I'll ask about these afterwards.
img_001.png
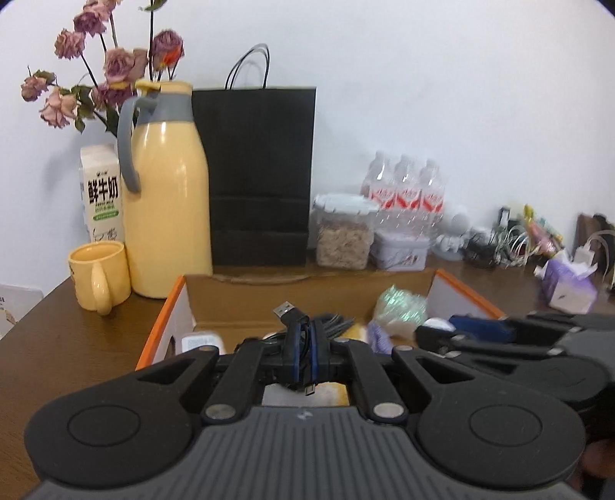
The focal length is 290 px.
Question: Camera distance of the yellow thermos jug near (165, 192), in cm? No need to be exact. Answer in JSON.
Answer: {"result_cm": 34}

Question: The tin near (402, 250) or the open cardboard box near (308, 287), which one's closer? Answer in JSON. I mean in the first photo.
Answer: {"result": "open cardboard box"}

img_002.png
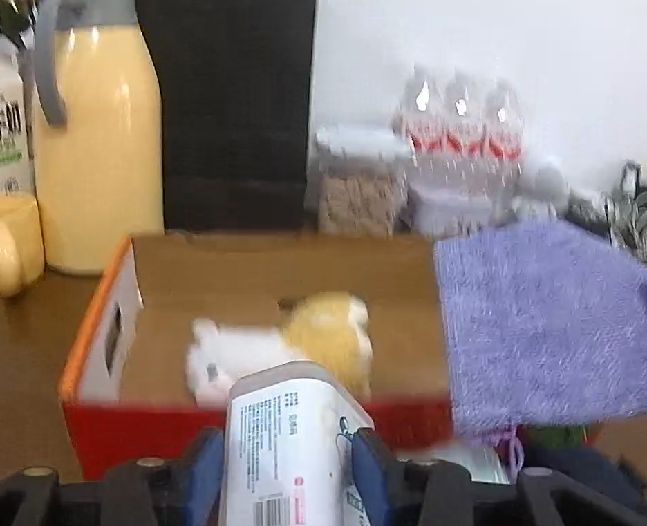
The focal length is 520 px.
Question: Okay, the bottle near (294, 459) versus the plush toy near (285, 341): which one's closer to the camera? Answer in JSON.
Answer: {"result": "bottle"}

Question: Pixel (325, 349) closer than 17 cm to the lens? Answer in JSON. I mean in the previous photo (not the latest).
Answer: {"result": true}

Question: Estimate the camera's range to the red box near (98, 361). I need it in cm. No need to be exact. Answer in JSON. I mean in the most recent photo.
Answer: {"result_cm": 28}

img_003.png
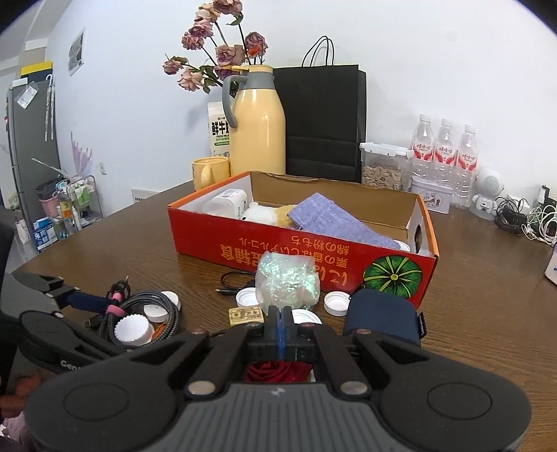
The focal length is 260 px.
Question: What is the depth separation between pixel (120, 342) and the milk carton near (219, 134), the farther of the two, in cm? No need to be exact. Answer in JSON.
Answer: {"result_cm": 47}

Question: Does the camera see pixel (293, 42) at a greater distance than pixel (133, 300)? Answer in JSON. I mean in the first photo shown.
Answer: {"result": true}

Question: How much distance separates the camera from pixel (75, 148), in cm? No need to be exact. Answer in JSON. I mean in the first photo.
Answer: {"result_cm": 50}

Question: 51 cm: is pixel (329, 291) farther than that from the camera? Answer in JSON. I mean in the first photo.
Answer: {"result": false}

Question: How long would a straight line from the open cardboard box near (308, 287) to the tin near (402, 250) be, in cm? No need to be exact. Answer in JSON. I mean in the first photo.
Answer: {"result_cm": 28}

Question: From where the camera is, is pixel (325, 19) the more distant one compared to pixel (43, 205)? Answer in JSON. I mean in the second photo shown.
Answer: {"result": true}

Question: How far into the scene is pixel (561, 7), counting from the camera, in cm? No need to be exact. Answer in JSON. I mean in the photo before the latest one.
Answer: {"result_cm": 67}

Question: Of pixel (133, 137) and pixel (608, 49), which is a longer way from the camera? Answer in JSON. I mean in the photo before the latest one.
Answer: {"result": "pixel (608, 49)"}

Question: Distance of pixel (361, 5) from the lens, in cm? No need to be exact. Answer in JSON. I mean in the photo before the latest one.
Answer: {"result_cm": 66}

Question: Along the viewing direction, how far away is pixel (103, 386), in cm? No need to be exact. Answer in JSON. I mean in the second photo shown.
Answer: {"result_cm": 28}

